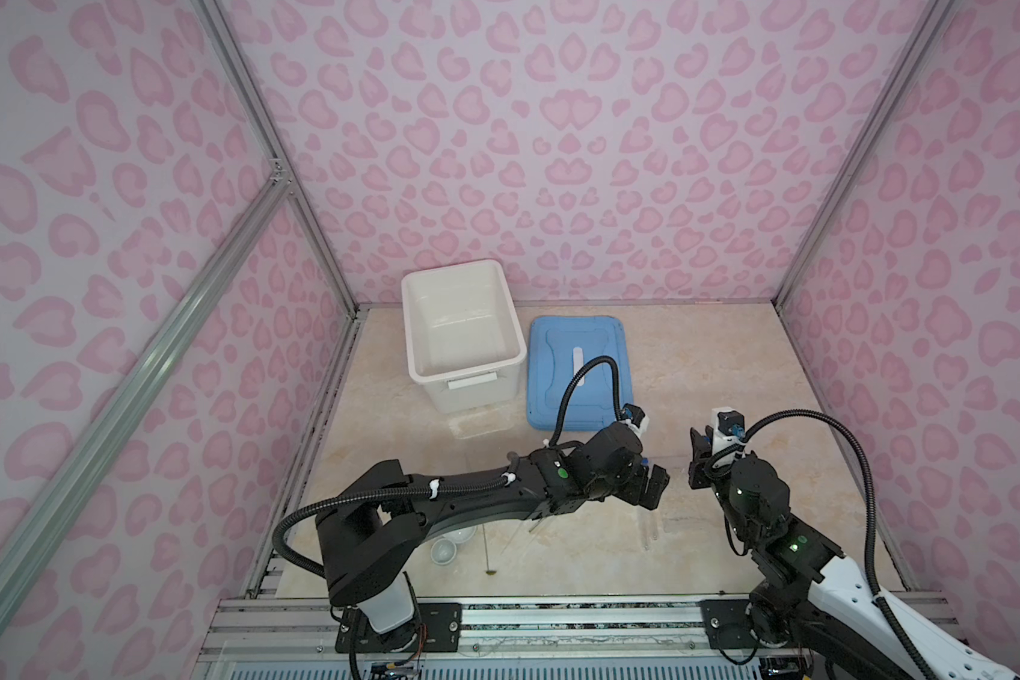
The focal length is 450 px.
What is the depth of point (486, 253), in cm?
114.3
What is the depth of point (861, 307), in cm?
97.3
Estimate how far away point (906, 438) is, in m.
0.86
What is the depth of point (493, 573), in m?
0.80
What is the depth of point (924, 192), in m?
0.81
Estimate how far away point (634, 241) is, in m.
1.12
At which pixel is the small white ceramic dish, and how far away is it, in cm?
(444, 551), 82.2 cm
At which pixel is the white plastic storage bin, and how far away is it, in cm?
(463, 339), 115.4 cm
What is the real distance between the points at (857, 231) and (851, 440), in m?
0.59
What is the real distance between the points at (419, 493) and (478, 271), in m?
0.71
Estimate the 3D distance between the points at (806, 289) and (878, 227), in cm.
26.2
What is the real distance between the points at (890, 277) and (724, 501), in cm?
59.9
